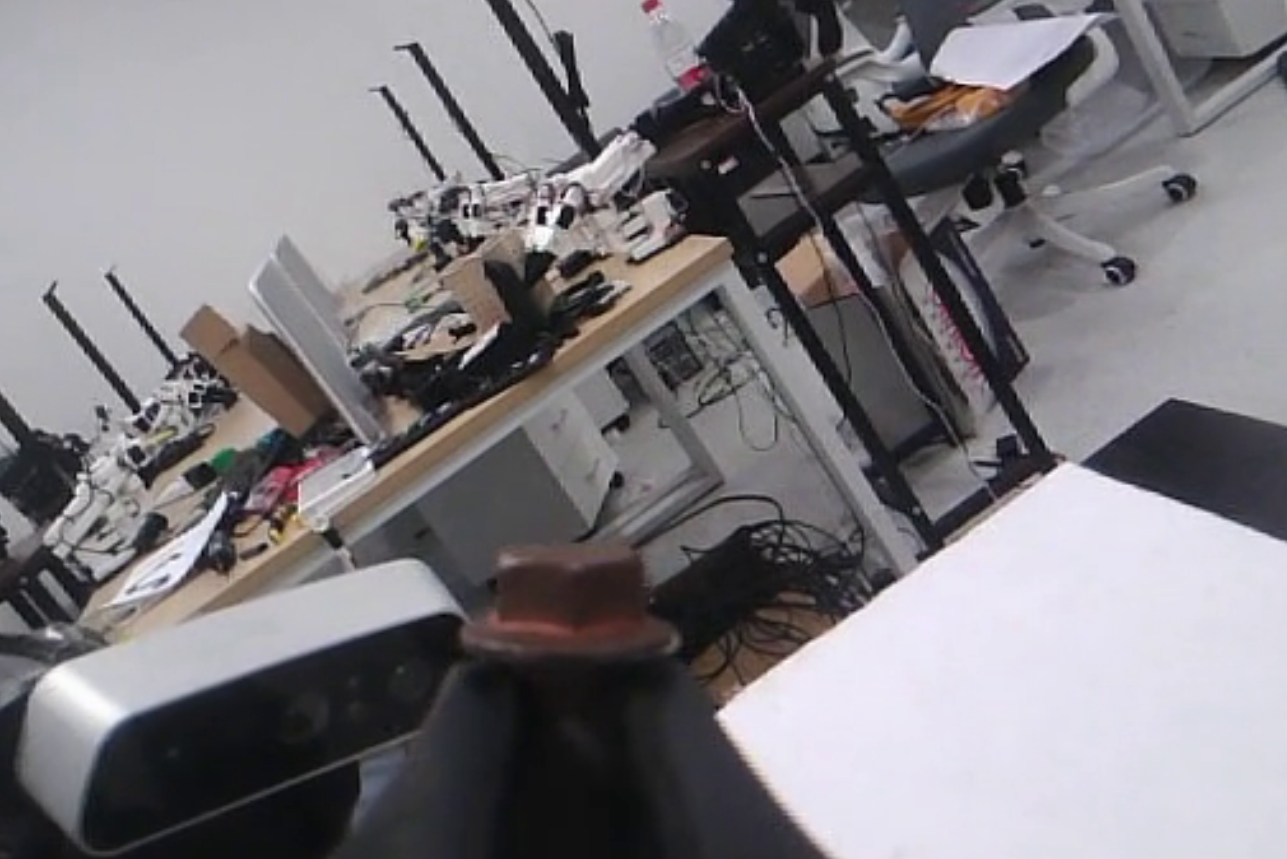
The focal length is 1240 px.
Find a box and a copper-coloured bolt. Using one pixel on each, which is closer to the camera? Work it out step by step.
Box: pixel (253, 360), depth ~ 218.0 cm
Copper-coloured bolt: pixel (572, 602), depth ~ 11.2 cm
Depths: 11.2 < 218.0
Closer: copper-coloured bolt
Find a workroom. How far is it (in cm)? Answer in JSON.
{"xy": [572, 462], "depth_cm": 334.0}
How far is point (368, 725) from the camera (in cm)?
20.7
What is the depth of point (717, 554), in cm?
223.1
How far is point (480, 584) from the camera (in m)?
3.359
